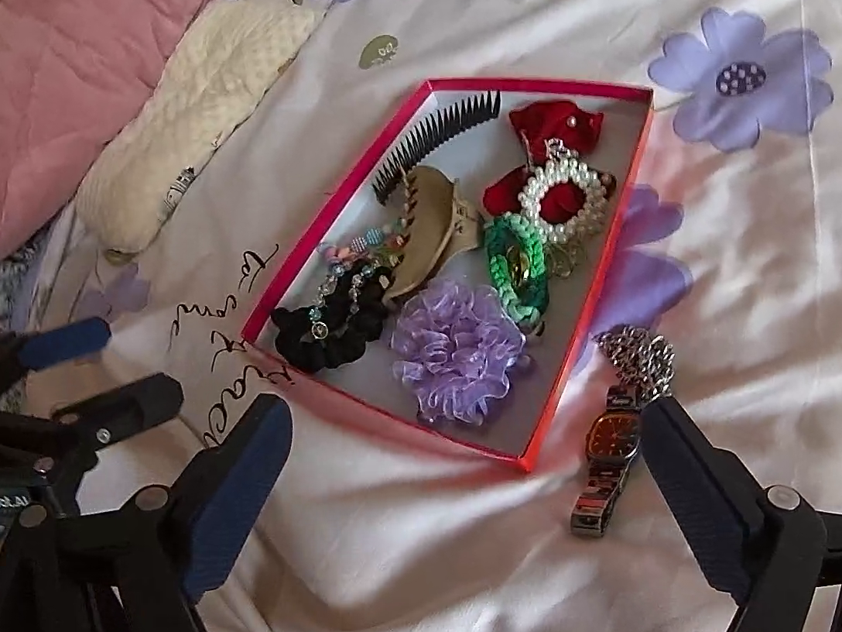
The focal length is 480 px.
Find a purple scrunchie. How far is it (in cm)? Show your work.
Pixel: (458, 345)
Edge pixels: (405, 385), (509, 319)
Size in pixels = √((509 - 405)² + (385 - 319)²) = 123 px
True size ≈ 6.6 cm
Distance from the camera = focal length · true size / size in pixels = 480 · 6.6 / 123 = 25.8 cm
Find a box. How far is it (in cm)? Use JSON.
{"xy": [484, 153], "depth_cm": 37.5}
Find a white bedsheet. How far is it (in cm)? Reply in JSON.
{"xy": [411, 590], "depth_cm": 17.8}
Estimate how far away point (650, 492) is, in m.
0.19
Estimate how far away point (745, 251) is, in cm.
25.2
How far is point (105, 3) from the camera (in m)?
0.46
